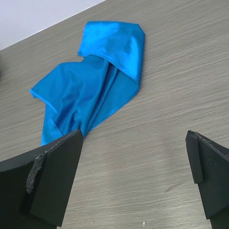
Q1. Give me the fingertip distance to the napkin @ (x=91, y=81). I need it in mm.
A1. 330 millimeters

